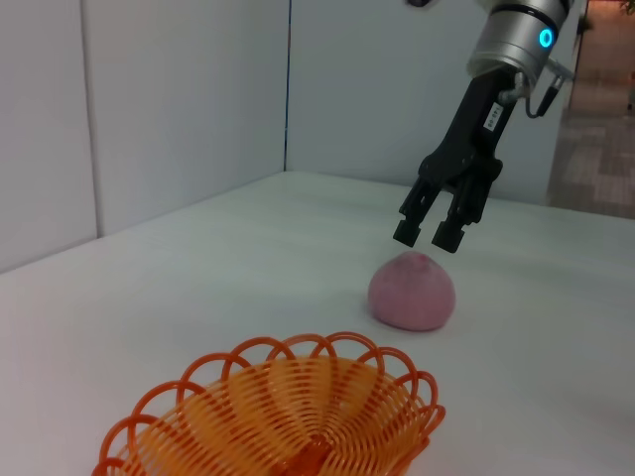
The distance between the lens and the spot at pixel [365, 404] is 30.7 centimetres.
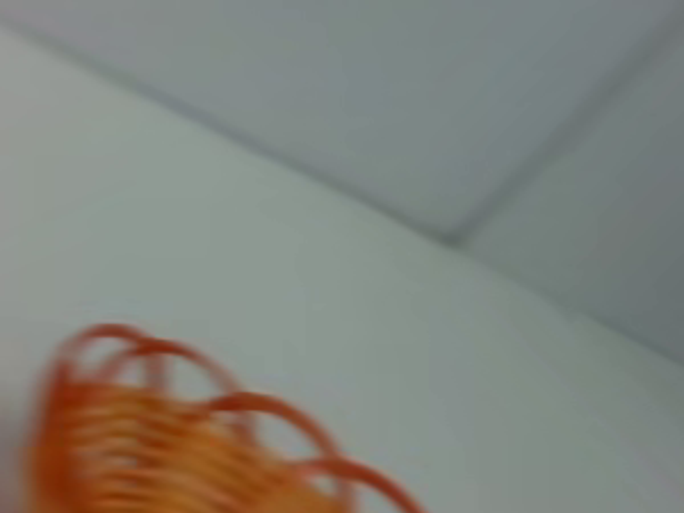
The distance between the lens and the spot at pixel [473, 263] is 66.5 centimetres.
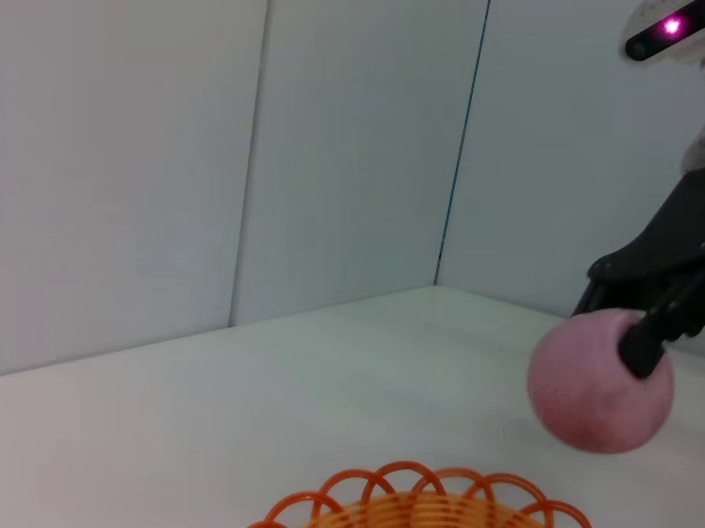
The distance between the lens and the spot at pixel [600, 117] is 75.7 centimetres.
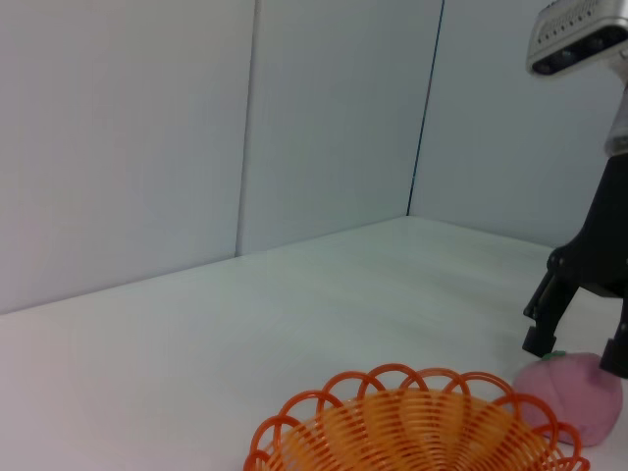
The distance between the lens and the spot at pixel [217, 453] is 31.0 centimetres.
